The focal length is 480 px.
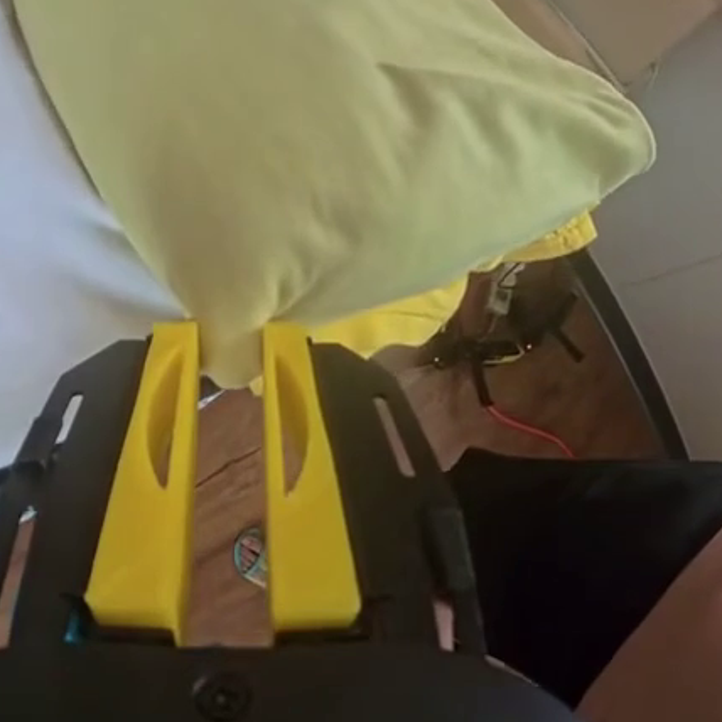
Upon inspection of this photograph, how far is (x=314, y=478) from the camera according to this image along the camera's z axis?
0.083 meters

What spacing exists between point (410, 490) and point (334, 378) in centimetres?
3.0

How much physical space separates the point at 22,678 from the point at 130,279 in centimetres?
20.3

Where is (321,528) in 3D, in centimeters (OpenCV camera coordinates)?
(-0.6, 2.7, 7.5)

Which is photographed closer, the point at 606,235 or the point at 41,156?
the point at 41,156

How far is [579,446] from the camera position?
1.568 m

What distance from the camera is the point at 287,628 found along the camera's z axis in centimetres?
6.3

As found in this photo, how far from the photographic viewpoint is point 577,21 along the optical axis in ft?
2.000

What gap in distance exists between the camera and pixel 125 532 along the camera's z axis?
6.7 centimetres

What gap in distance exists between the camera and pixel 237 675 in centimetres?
5.0

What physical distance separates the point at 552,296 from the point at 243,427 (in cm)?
106.8

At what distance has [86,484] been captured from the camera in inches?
2.79

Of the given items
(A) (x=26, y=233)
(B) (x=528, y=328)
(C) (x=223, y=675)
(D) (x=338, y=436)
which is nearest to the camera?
(C) (x=223, y=675)

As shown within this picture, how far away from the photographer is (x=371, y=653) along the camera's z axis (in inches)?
2.17

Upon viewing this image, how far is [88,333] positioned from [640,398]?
1.967 meters

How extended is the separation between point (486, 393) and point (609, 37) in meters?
0.968

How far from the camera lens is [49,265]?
0.618ft

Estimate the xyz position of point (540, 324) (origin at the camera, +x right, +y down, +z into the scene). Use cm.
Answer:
(57.2, -10.5, 148.4)

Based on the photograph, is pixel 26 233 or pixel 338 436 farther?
pixel 26 233

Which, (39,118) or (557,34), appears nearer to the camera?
(39,118)

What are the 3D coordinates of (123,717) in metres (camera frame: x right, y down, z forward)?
(-0.024, 0.043, 0.042)

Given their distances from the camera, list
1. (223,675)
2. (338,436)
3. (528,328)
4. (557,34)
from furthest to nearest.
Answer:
(528,328) → (557,34) → (338,436) → (223,675)

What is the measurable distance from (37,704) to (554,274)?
1.678 m
